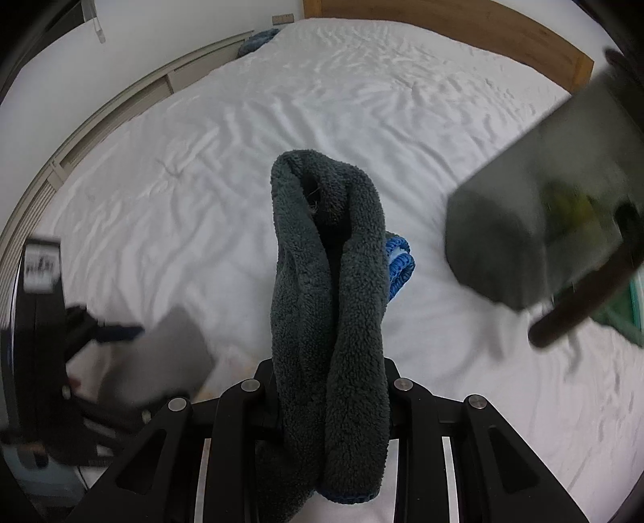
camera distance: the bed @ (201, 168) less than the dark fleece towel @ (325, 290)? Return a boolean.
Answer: false
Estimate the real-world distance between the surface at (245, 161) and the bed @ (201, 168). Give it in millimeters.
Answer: about 42 millimeters
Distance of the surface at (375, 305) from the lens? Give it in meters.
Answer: about 0.070 meters
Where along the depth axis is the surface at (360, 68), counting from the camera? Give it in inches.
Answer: about 10.6 inches
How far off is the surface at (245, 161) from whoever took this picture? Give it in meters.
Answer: about 0.190 meters
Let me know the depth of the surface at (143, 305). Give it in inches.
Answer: about 5.8 inches
